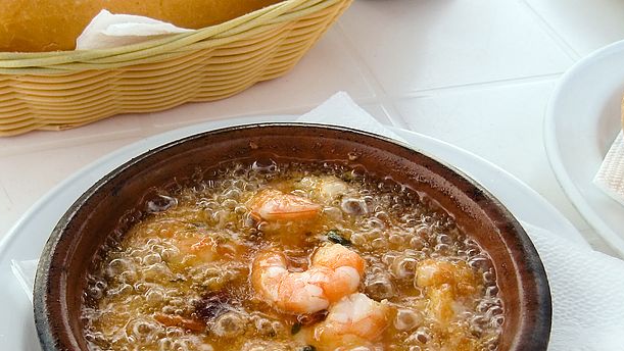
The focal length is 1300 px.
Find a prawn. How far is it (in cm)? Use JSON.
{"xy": [308, 282], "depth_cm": 40.0}
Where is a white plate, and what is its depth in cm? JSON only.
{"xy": [591, 141], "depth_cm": 52.2}
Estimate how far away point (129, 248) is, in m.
0.42
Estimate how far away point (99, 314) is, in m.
0.40
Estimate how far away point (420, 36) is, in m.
0.64
